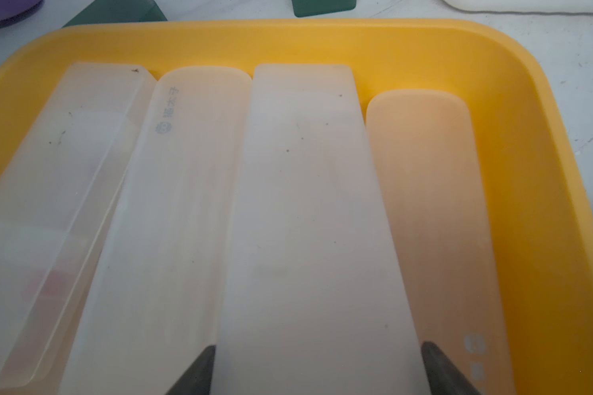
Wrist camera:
| the yellow tray seen at x=579, y=394 lateral position vs fingertips | 11 centimetres right. |
| the yellow tray seen at x=579, y=394 depth value | 11 centimetres. |
| the yellow tray seen at x=579, y=394 above/below tool axis (wrist cam) | 3 centimetres down. |
